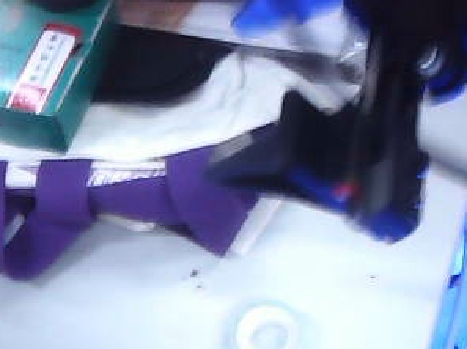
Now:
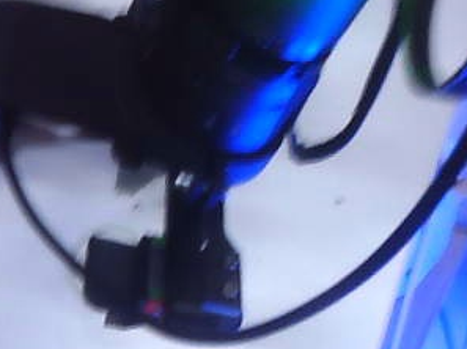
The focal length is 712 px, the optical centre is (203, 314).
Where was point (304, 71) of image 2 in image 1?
moved
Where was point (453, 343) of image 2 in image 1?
out of view
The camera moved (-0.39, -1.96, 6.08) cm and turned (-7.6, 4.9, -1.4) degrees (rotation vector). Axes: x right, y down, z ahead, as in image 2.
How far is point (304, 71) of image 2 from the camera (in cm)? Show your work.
In image 1: it moved, so can't triangulate
Estimated depth ≈ 22.1 cm
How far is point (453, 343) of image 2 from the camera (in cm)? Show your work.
In image 1: out of view, so can't triangulate
Estimated depth ≈ 108.4 cm
